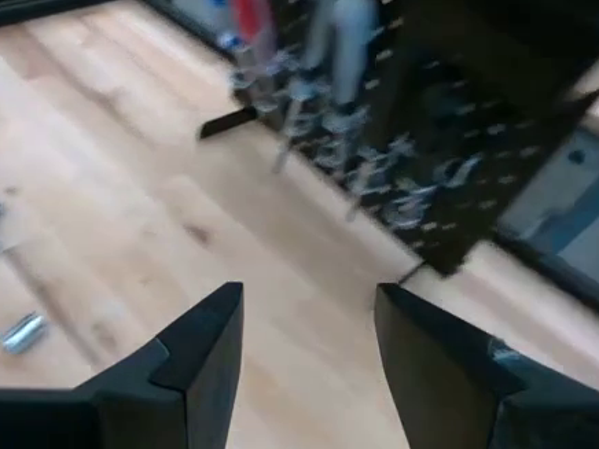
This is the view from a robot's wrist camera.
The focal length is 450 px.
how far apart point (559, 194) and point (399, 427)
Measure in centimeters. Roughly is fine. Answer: 179 cm
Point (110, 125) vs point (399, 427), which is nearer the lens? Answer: point (399, 427)
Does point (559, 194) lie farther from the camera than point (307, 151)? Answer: yes
